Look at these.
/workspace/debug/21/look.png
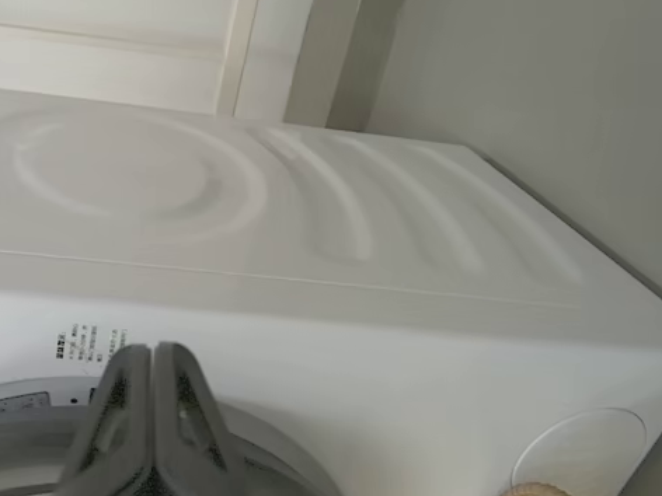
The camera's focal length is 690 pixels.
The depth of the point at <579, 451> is 586 mm.
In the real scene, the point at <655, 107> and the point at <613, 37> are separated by 89 mm, point to point.
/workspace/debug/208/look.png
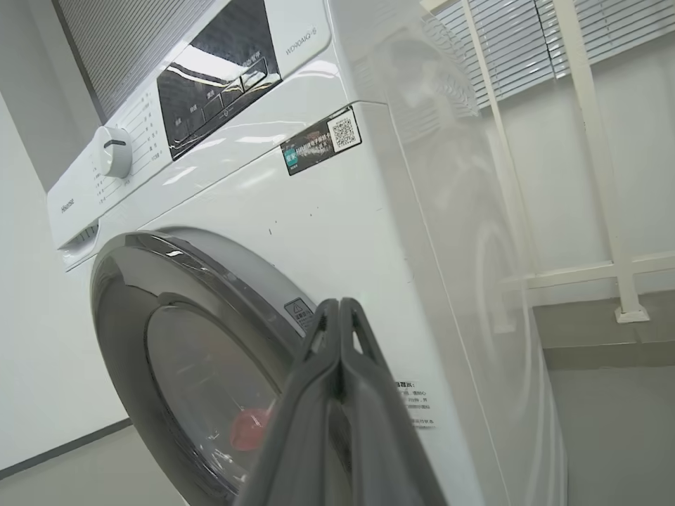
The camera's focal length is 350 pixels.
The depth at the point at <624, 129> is 827 mm.
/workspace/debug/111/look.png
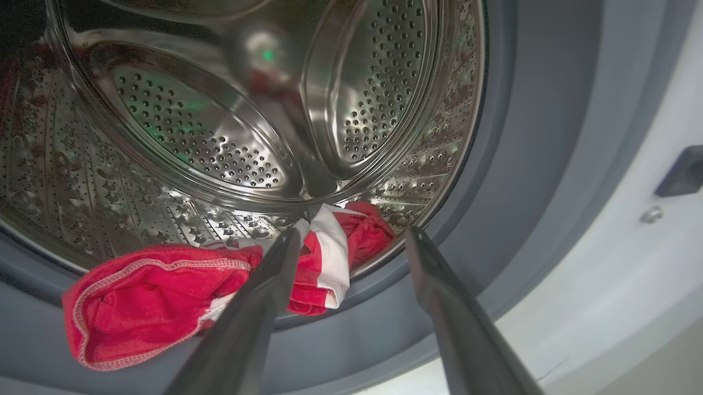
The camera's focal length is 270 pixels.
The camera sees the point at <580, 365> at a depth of 129 mm.
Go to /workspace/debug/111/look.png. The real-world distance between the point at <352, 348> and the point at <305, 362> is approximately 33 mm.
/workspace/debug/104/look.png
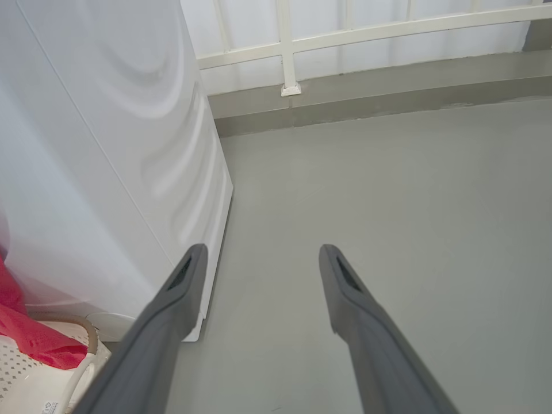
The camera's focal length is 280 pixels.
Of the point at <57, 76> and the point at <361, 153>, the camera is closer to the point at <57, 76>.
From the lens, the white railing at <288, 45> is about 883 mm away.
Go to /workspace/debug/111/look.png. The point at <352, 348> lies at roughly 163 mm from the camera.
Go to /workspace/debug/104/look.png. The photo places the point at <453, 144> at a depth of 759 mm.
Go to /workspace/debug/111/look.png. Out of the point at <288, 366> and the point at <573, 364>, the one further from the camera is the point at <288, 366>.
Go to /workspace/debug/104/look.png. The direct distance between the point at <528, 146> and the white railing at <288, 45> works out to 692 mm.
